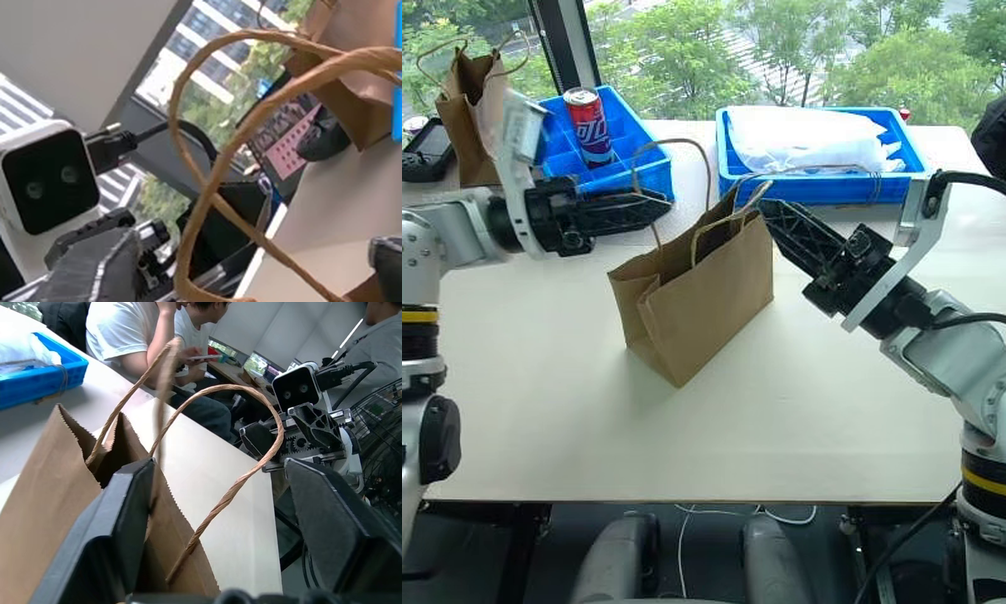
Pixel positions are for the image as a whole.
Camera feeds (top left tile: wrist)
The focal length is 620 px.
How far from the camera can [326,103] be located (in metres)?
0.686

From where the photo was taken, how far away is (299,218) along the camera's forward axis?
75.6cm

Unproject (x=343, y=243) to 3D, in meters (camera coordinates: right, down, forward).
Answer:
(0.141, 0.092, 0.604)

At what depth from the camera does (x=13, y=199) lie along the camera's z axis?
25.0 centimetres

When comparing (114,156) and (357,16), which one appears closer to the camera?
(114,156)

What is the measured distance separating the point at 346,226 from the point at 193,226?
444mm

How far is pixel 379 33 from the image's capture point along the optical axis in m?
0.669

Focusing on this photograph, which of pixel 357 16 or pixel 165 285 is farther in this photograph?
pixel 357 16

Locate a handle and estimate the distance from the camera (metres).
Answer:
(212,184), 0.200 metres

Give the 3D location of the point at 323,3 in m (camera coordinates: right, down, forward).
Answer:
(0.142, -0.171, 0.721)

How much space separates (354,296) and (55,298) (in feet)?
0.665

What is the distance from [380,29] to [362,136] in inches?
4.68

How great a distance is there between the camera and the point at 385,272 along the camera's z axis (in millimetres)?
99

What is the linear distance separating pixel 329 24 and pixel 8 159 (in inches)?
18.90

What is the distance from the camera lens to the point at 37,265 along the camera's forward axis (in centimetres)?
26.1

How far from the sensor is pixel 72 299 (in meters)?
0.071

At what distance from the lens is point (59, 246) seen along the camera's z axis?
0.840ft
